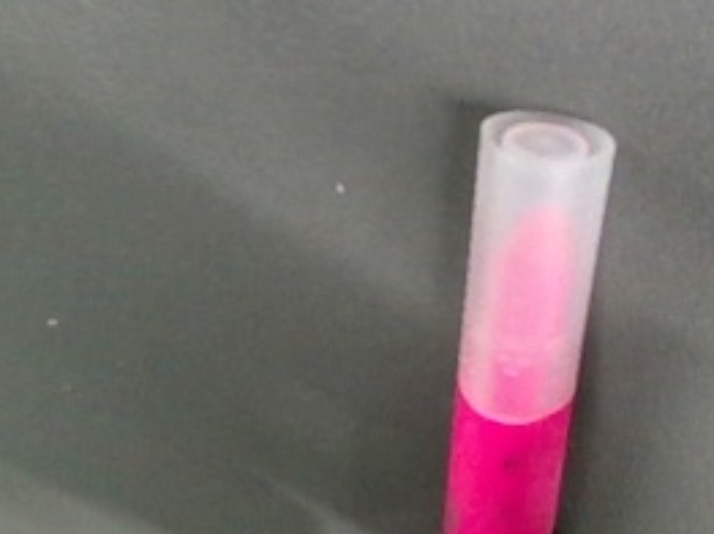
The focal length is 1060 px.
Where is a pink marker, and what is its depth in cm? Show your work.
Pixel: (510, 508)
Opposite edges: (447, 478), (558, 492)
Size in the image = √((558 - 447)² + (492 - 478)²) = 112 px
True size ≈ 1.5 cm
Depth = focal length × true size / size in the image = 1060 × 1.5 / 112 = 14.2 cm
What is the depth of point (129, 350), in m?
0.153
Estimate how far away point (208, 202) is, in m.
0.139
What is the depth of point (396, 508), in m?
0.160
